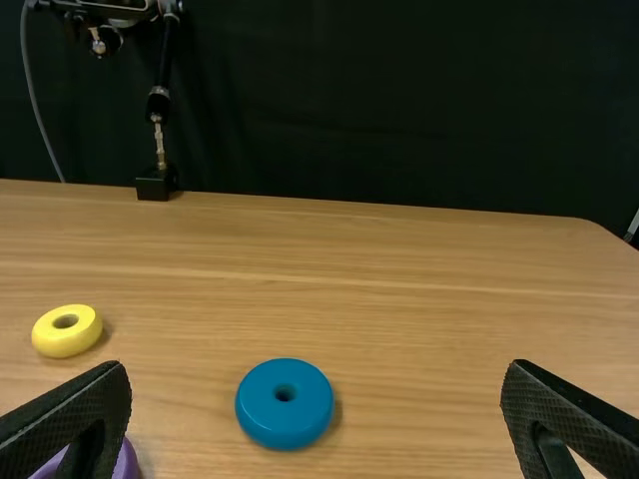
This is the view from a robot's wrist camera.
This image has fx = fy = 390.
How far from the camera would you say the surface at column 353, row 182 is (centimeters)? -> 75.6 cm.
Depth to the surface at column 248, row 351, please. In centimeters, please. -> 32.1 cm.
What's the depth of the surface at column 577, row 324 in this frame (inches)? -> 15.2 in.
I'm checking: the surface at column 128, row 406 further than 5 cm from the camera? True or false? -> True.
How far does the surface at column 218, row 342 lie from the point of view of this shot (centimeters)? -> 32.8 cm.
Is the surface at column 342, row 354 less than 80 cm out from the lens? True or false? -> True.
